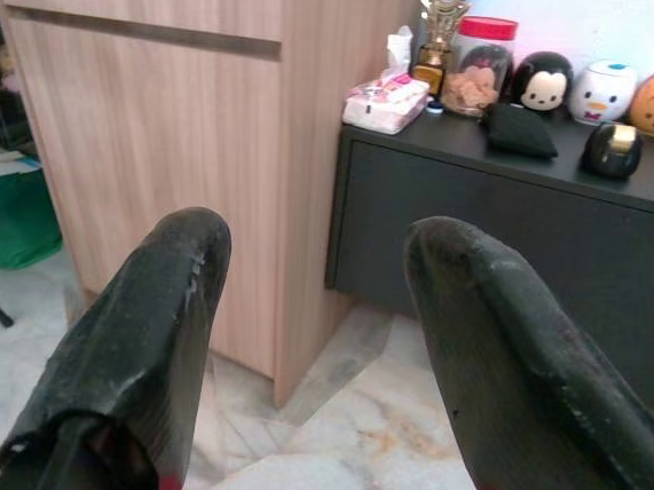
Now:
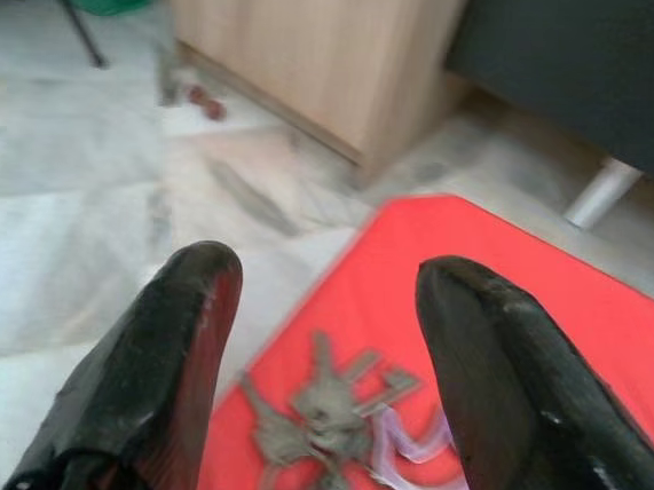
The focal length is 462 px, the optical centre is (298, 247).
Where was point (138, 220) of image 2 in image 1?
out of view
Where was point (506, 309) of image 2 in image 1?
on the gripper
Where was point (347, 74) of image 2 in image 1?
[242, 314]
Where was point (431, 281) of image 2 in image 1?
on the gripper
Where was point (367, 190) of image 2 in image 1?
[285, 406]
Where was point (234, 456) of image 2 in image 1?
out of view
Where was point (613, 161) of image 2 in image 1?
hidden
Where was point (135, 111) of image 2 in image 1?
hidden
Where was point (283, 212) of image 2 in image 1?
[205, 452]
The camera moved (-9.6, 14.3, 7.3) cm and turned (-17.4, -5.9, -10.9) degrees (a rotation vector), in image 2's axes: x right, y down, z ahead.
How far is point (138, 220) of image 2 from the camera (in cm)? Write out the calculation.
Match in image 1: out of view, so can't triangulate
Depth by eye ≈ 82.2 cm
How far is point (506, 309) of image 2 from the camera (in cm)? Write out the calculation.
Match in image 1: it moves with the camera, so can't triangulate
Depth by eye ≈ 7.0 cm
